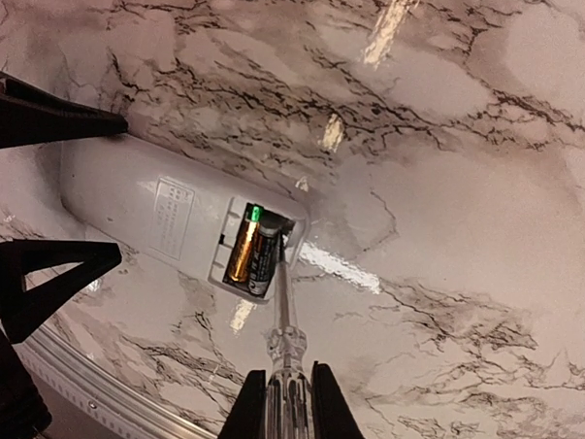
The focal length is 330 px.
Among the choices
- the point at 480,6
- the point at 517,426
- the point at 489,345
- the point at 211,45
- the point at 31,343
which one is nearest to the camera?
the point at 480,6

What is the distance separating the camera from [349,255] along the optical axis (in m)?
0.156

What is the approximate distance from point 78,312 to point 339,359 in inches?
7.87

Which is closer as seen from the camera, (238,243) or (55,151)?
(238,243)

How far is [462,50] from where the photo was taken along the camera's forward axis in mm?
112

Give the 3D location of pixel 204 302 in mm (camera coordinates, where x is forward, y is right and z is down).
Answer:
(184, -51, 48)

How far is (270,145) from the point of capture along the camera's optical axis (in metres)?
0.143

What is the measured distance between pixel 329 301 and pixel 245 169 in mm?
78

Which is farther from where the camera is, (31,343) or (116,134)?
(31,343)

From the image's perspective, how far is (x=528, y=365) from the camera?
0.526 ft

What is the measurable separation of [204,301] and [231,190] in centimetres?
7.9

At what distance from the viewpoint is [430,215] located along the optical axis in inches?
5.54

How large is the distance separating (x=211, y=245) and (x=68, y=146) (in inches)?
3.73

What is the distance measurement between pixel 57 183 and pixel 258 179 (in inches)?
5.42

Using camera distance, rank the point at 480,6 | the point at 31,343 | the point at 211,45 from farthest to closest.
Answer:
the point at 31,343, the point at 211,45, the point at 480,6

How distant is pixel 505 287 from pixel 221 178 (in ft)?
0.493

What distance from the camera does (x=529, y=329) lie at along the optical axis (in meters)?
0.151

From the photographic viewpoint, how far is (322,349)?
0.181m

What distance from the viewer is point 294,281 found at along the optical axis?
0.167m

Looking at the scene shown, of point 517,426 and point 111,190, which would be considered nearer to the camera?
point 111,190

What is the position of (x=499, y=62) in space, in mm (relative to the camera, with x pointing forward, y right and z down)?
(110, 86, -64)

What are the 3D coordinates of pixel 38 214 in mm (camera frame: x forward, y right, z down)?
(192, -182, -3)

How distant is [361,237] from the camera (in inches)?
5.95
